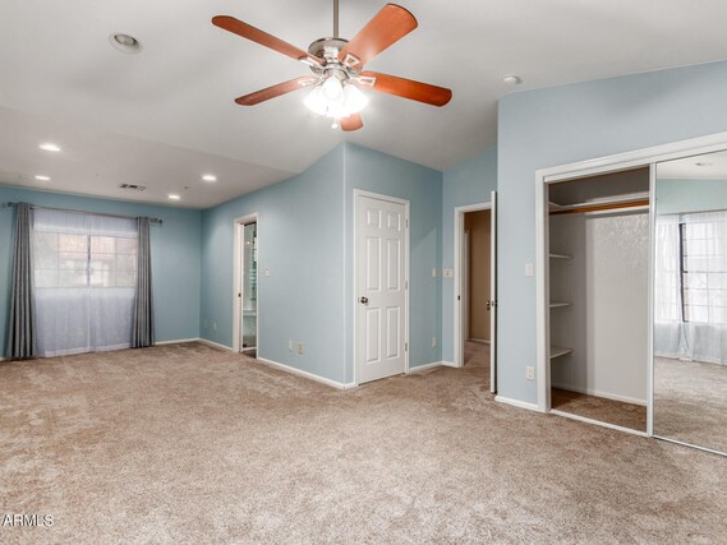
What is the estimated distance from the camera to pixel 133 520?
190cm

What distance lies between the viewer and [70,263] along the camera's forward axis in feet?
19.7

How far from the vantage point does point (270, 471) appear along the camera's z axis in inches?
92.7

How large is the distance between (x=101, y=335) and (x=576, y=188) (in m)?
6.90

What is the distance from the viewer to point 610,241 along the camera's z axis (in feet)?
11.7

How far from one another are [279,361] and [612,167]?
13.7 feet

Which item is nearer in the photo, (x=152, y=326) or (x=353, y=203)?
(x=353, y=203)

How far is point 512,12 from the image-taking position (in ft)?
7.59

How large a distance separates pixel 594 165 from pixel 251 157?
133 inches

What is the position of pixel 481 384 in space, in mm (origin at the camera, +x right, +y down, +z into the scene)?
(1262, 1202, 4164)

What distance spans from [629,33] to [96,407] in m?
4.99

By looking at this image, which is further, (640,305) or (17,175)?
(17,175)

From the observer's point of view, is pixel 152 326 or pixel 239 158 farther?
pixel 152 326

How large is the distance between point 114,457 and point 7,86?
270 cm

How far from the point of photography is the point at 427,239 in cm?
503

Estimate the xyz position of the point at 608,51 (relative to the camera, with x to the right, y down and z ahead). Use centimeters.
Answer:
(167, -150, 263)

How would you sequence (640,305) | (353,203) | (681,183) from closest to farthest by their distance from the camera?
(681,183) → (640,305) → (353,203)

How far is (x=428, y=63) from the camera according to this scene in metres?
2.90

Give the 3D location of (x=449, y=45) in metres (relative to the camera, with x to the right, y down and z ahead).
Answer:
(0.59, -1.57, 2.69)

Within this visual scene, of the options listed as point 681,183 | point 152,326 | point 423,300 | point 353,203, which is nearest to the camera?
point 681,183

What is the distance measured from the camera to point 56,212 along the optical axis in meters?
5.87

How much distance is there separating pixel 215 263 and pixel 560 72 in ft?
19.2

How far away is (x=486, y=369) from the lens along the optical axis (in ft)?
15.9
